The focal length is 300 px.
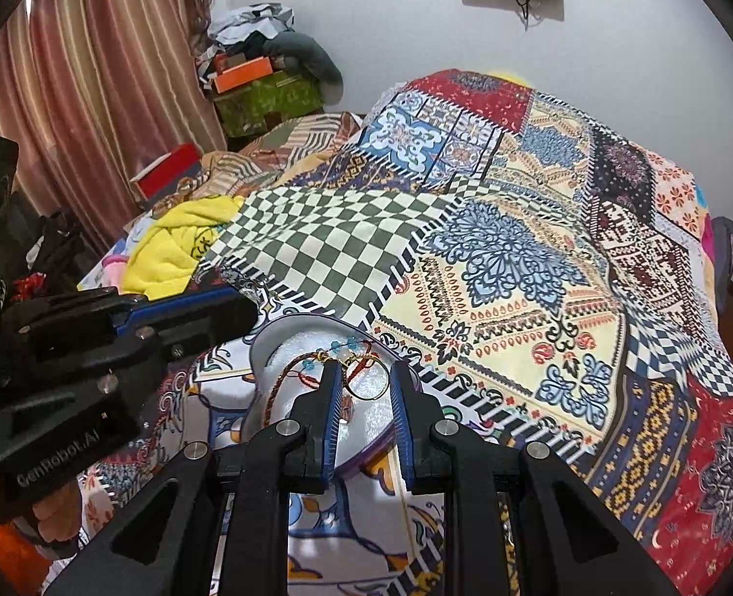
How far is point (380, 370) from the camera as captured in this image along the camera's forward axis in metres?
0.163

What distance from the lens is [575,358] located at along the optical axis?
0.505 ft

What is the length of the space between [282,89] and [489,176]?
130.4cm

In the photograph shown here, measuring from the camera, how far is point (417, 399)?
94 mm

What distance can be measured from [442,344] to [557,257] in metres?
0.126

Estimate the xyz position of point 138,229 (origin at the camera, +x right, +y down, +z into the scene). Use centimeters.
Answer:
(-62.1, -18.6, 63.1)

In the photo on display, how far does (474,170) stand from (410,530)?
46.7cm

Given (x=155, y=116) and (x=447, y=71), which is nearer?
(x=447, y=71)

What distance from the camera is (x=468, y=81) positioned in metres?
0.468

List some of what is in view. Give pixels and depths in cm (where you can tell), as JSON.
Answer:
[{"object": "braided red-brown bracelet", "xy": [274, 391]}, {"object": "gold hoop", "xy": [367, 397]}, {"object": "patchwork bedspread", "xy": [517, 267], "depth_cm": 19.0}]

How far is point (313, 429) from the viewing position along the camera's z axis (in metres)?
0.080

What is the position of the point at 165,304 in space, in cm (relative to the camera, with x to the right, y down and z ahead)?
(-7.9, 0.3, 9.9)

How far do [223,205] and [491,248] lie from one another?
0.408 metres

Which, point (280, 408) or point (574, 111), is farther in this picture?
point (574, 111)

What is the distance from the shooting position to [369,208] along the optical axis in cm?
24.6

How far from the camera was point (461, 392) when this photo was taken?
6.46 inches

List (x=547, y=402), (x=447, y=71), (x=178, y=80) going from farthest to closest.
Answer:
(x=178, y=80)
(x=447, y=71)
(x=547, y=402)

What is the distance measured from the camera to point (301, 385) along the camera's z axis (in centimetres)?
16.3
